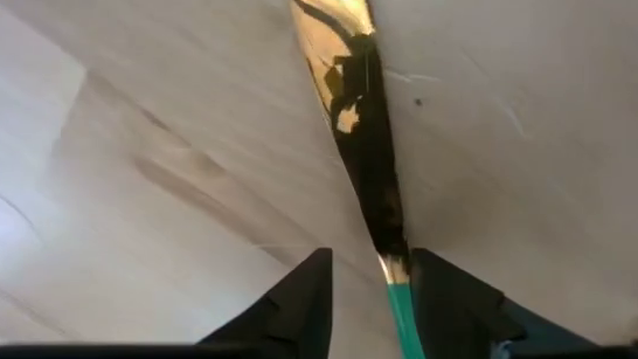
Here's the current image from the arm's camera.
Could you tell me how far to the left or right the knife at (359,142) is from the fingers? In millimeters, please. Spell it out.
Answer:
five millimetres to the left
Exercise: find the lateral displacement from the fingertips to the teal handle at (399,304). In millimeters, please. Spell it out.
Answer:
six millimetres to the right
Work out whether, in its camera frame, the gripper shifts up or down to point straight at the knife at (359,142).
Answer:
up
